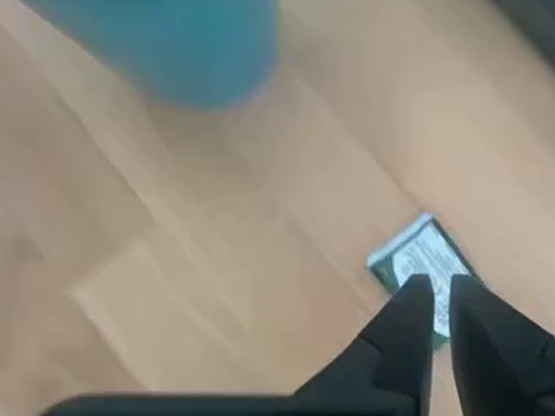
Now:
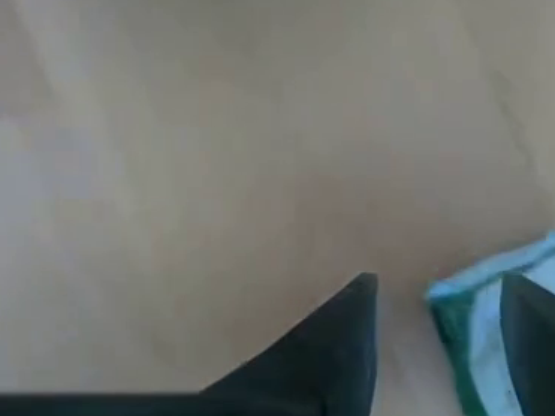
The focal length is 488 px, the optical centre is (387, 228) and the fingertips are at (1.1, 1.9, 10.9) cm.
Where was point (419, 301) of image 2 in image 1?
[364, 267]
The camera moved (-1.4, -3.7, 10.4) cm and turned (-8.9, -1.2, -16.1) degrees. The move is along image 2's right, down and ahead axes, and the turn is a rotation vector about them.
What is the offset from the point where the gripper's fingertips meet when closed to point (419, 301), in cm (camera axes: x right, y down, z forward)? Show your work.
In image 1: (364, 267)
Lens distortion: small
With the camera's turn undone = (364, 267) rotated by (8.9, 1.2, 16.1) degrees = (375, 186)
Parallax in y = 186 - 301 = -115 px
Pixels from centre = 186 - 228 = -42 px
Depth = (focal length * move down - pixels from centre * move ahead) / parallax = (488 * (-3.7) - (-42) * 10.4) / (-115) = (-1805.6 - (-436.8)) / (-115) = -1368.8 / (-115) = 11.9 cm
Right of the camera = (x - centre x) * depth / focal length = (419 - 387) * 11.9 / 488 = 0.8 cm
Down from the camera = (y - centre y) * depth / focal length = (301 - 228) * 11.9 / 488 = 1.8 cm
Offset = (right, down, depth) - fingertips = (0.8, 1.8, 11.9) - (1.1, 1.9, 10.9) = (-0.3, -0.1, 1.0) cm
Between the fingers? maybe
